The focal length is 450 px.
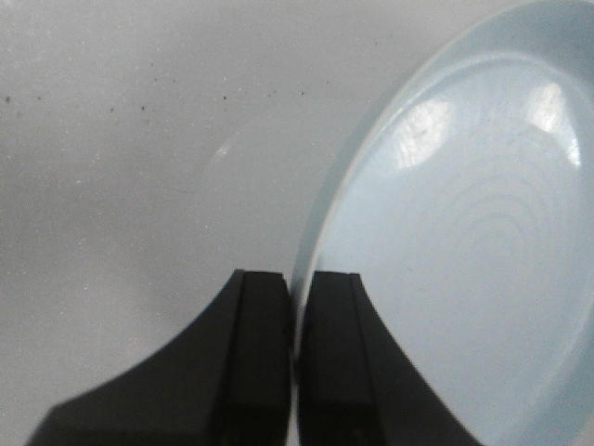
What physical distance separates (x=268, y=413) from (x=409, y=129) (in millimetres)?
94

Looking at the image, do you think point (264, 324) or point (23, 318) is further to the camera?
point (23, 318)

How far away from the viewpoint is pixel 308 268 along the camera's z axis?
5.05 inches

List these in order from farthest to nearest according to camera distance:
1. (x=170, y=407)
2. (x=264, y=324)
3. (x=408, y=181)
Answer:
(x=408, y=181)
(x=264, y=324)
(x=170, y=407)

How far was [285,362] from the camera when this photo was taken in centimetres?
8.1

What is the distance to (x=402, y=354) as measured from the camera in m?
0.085

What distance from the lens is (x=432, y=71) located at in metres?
0.133

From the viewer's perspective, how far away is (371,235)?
0.464ft

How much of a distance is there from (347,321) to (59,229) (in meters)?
0.118

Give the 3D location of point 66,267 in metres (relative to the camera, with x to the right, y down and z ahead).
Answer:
(-0.083, 0.023, 0.164)

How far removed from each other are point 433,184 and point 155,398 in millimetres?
106

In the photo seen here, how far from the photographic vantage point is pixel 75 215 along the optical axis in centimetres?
16.5

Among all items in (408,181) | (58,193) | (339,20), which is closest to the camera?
(408,181)

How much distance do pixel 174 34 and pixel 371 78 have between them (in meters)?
0.087

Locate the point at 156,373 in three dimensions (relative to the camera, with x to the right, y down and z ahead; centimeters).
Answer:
(-2.3, 2.7, 7.4)

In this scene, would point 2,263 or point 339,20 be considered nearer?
point 2,263

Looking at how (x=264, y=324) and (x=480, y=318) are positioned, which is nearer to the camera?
(x=264, y=324)

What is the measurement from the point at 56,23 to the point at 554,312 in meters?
0.217

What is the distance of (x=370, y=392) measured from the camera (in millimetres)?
74

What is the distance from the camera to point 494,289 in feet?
0.549

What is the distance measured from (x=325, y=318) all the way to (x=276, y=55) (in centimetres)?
13.0

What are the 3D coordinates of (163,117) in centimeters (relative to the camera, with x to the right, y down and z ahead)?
(-5.2, -3.3, 17.6)

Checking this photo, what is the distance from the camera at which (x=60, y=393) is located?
0.540ft
